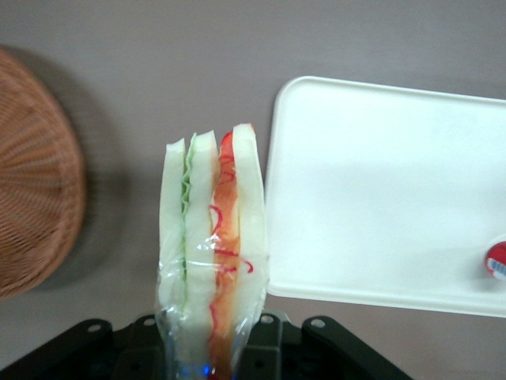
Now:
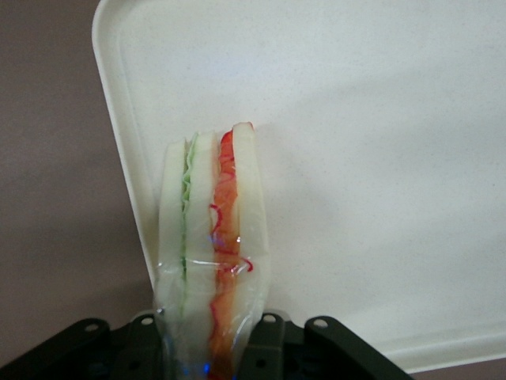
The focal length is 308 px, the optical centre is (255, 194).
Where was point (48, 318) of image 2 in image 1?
hidden
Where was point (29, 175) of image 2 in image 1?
hidden
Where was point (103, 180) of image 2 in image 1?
hidden
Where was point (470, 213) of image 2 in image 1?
[429, 236]
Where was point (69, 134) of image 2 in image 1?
hidden
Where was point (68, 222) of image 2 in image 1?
hidden
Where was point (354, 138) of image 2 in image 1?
[384, 182]
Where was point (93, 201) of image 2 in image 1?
hidden
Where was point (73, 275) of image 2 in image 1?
hidden
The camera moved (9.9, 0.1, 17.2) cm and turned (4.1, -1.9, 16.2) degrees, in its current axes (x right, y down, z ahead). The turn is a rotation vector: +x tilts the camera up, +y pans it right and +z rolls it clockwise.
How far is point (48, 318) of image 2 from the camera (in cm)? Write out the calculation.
Match in image 1: hidden, so can't triangulate
Depth by eye ≈ 20.8 cm
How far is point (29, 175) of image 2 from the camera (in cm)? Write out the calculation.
Match in image 1: hidden, so can't triangulate
Depth by eye ≈ 19.5 cm
